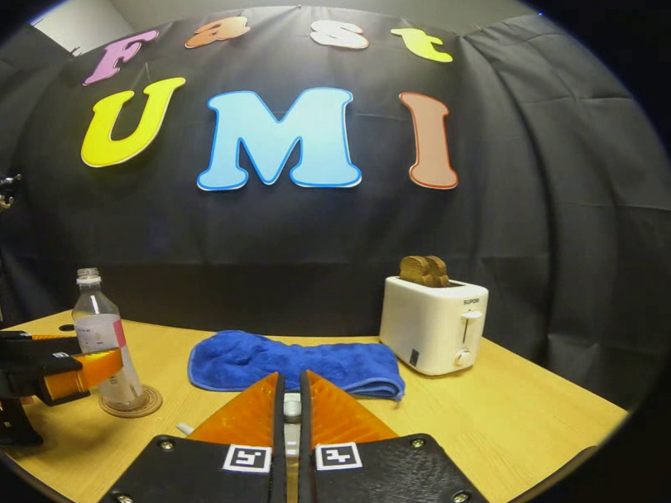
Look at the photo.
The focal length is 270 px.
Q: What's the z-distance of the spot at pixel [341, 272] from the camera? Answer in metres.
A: about 0.587 m
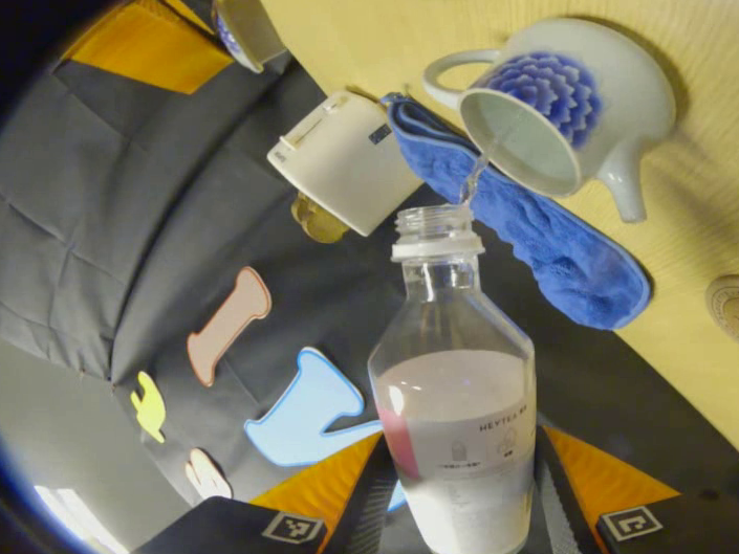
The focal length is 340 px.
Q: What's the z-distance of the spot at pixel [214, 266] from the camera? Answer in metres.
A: about 0.637 m
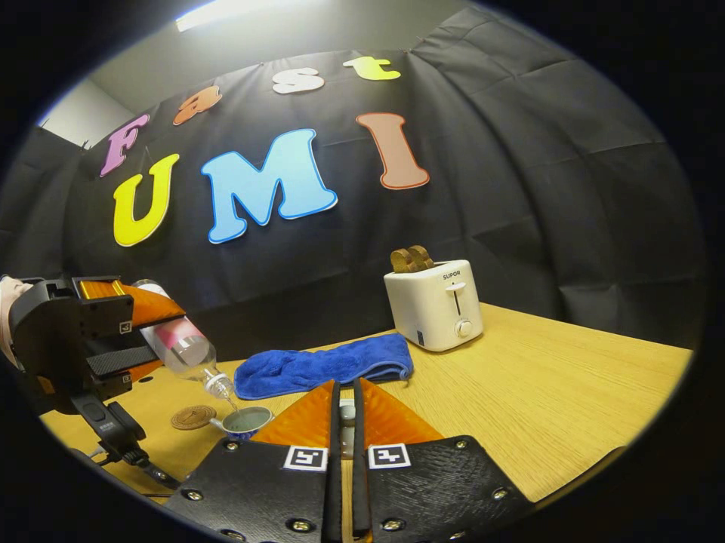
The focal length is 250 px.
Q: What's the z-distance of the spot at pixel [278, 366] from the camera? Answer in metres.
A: about 0.410 m
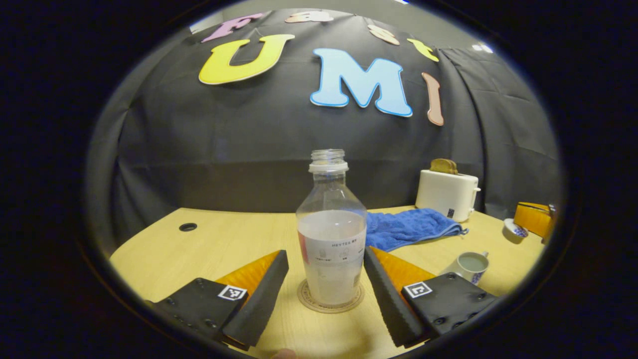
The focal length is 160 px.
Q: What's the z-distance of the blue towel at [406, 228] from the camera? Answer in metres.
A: about 0.338 m
